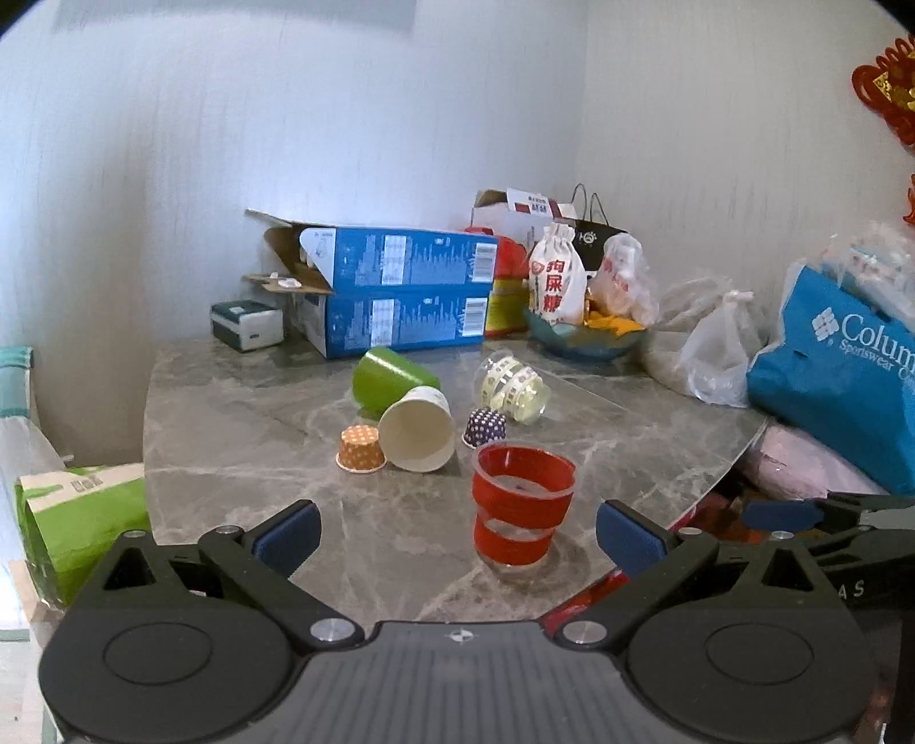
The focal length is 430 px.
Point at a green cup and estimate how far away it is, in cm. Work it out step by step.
Pixel: (392, 378)
Edge pixels: (352, 395), (415, 363)
Size in the image = √((415 − 352)² + (395 − 363)²) = 71 px
True size ≈ 7.9 cm
Distance = focal length × true size / size in the image = 430 × 7.9 / 71 = 47.8 cm
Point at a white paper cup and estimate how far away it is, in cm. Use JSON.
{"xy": [417, 430], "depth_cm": 37.9}
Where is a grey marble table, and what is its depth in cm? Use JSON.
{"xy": [240, 434], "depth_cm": 41.3}
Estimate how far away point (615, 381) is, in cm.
67.3
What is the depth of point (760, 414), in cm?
61.6
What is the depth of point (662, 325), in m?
0.729
